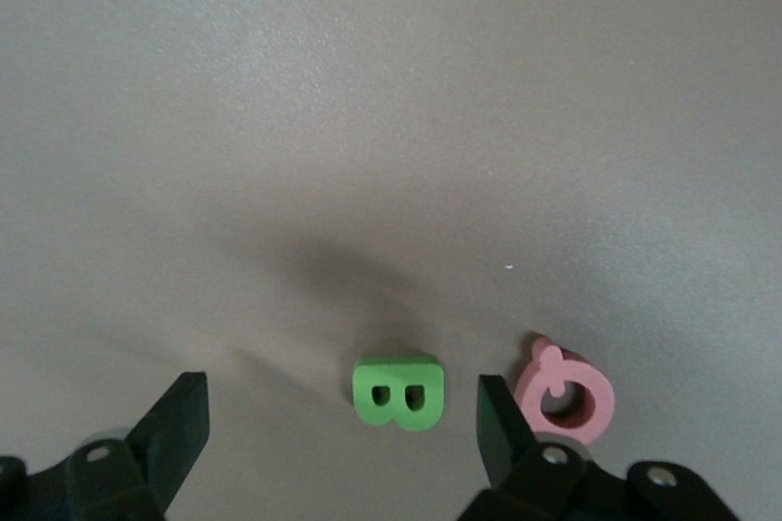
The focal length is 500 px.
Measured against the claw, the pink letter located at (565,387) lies right.
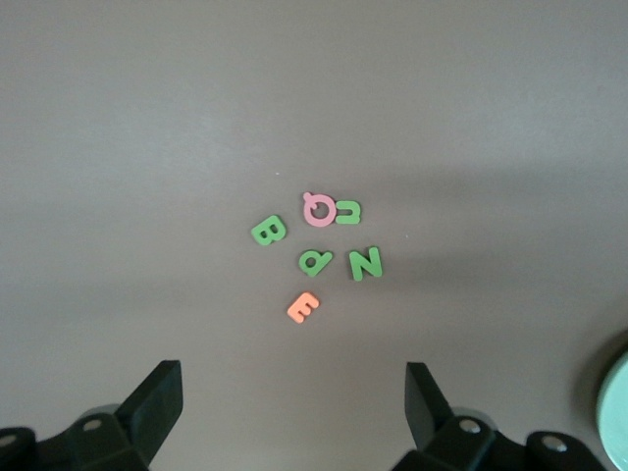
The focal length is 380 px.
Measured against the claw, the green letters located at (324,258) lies right.
